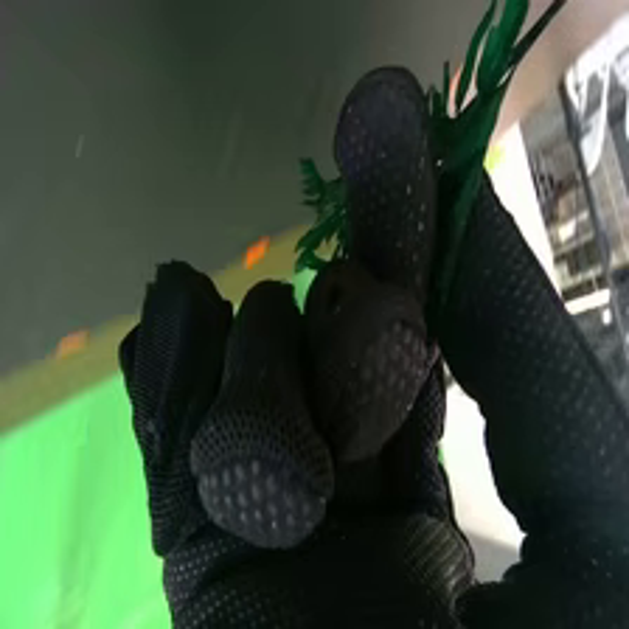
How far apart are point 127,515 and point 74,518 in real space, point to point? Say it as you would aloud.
Fifteen centimetres.
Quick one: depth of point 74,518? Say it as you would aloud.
Ninety-five centimetres.
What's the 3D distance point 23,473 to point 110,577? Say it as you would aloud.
Thirty-two centimetres.
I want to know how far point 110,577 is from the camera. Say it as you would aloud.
Ninety-five centimetres.
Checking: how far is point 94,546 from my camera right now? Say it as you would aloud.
Ninety-five centimetres.
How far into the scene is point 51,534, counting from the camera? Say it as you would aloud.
Ninety-four centimetres.
